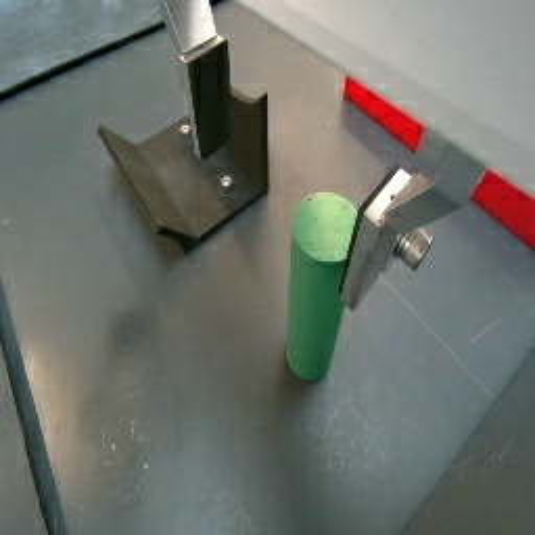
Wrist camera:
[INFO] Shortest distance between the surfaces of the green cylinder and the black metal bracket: 10.0 centimetres
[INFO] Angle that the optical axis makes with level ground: 54°
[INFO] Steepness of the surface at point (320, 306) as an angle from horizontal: 90°
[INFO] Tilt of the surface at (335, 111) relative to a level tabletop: 0°
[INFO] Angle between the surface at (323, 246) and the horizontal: 0°
